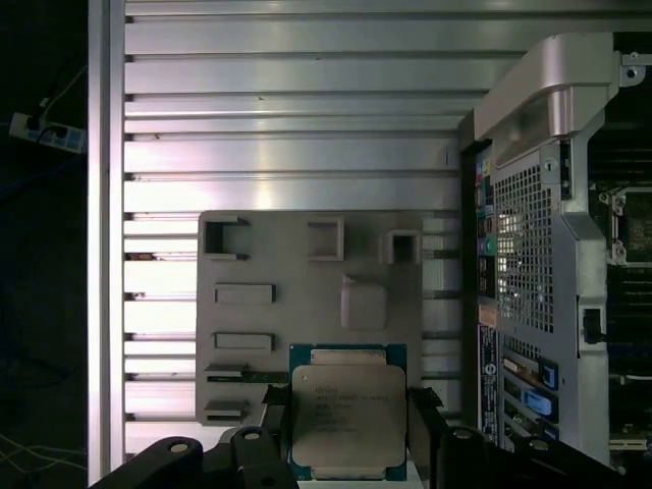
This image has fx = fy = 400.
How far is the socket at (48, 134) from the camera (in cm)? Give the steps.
Actual size ≈ 7.3 cm
Opposite edges: (46, 144), (52, 121)
Size in pixels = √((52 - 46)² + (144 - 121)²) = 24 px
Distance = focal length × actual size / size in pixels = 400 × 7.3 / 24 = 121.7 cm
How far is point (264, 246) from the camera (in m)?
0.390
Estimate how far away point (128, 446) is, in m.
0.397
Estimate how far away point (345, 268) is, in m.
0.389
